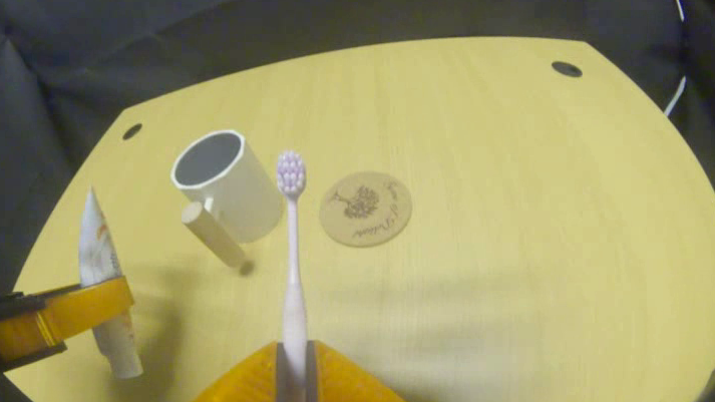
How much greater is the camera distance to the cup at column 228, row 182 than to the pale toothbrush at column 292, row 242? Report lengths in meters.
Answer:
0.105
How much greater is the camera distance to pixel column 145, row 23 than to the coaster at column 366, row 209? Report lengths in meters.
Answer:
0.212
How much greater is the camera distance to pixel column 173, row 70 than to the tube at column 103, row 273? Report lengths in meters.
Answer:
0.479
How much greater is the camera distance to pixel column 284, row 127 than to pixel column 239, row 220? Report lengths in meters.
Answer:
0.165
How much greater is the camera distance to pixel column 133, row 245 than to pixel column 517, row 378? Report lengths in meters.
Answer:
0.163
What's the distance from my viewpoint to pixel column 557, row 112? Report lengths in meters.
Answer:
0.362
